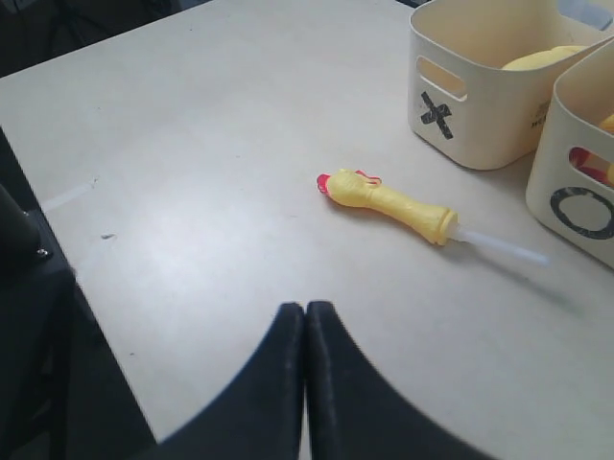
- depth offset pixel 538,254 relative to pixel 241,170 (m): -0.153
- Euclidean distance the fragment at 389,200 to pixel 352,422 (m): 0.458
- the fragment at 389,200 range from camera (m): 0.516
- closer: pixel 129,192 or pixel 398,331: pixel 398,331
